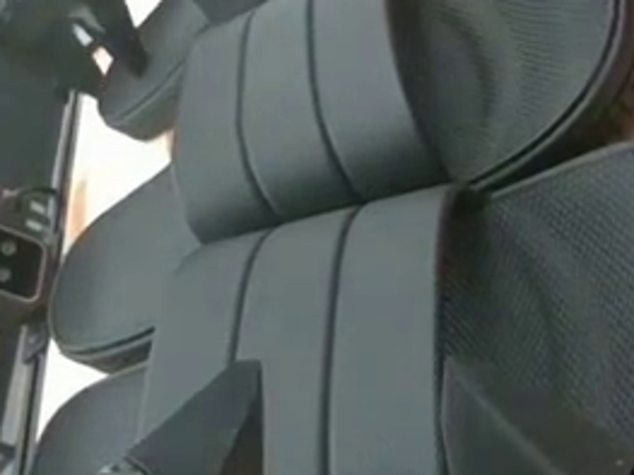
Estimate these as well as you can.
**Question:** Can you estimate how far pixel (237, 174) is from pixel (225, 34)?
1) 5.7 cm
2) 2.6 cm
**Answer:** 1

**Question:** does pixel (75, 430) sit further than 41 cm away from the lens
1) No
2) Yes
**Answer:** 1

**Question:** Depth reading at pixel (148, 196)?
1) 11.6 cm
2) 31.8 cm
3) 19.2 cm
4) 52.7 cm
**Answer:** 2

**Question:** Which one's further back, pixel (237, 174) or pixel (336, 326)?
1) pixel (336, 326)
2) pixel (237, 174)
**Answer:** 2

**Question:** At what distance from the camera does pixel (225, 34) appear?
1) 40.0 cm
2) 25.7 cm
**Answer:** 2

